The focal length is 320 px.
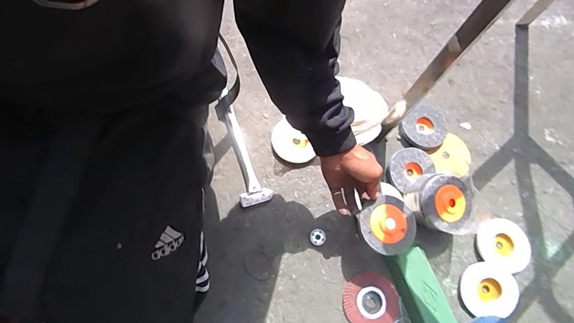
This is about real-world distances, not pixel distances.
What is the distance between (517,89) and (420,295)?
20.41 inches

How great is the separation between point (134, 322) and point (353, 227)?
0.40 meters

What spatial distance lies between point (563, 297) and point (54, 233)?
31.18 inches

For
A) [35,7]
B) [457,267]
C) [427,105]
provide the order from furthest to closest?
[427,105] > [457,267] > [35,7]

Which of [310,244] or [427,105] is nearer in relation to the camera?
[310,244]

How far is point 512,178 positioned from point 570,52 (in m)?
0.38

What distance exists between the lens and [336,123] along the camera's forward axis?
0.44m

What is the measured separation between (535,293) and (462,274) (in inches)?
5.28

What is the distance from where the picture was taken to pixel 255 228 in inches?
23.93

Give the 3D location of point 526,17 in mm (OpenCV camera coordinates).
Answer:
(569, -343, 769)

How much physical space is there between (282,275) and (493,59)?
2.227 feet

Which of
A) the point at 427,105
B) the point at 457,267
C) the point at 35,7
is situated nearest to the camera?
the point at 35,7

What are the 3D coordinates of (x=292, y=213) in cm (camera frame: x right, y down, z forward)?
(1.0, 10.0, 61.9)

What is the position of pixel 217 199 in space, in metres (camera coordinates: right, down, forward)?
(-0.134, 0.072, 0.621)

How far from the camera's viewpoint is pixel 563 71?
2.454ft

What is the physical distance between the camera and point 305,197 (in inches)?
24.89

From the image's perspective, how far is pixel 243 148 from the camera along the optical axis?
25.13 inches

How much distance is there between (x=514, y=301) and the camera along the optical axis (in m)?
0.56

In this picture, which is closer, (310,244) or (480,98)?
(310,244)

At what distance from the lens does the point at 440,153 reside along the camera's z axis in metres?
0.67

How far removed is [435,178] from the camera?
0.56 metres

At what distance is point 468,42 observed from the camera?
39.0 cm

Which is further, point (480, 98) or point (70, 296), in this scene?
point (480, 98)
